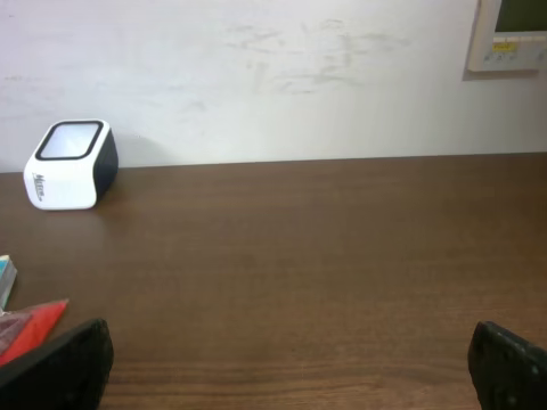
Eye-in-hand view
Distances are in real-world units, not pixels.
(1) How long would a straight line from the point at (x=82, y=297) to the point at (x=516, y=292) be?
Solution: That's roughly 41.8 centimeters.
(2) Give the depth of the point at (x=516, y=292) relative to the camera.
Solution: Looks like 34.5 centimeters.
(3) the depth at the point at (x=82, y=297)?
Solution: About 36.1 centimeters.
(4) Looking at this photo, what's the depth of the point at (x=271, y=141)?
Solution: The point at (x=271, y=141) sits about 62.5 centimeters away.
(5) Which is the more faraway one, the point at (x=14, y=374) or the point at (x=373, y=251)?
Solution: The point at (x=373, y=251) is more distant.
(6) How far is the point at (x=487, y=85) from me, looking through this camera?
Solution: Its depth is about 59.2 centimeters.
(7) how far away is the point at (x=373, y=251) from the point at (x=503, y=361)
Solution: I get 33.7 centimeters.
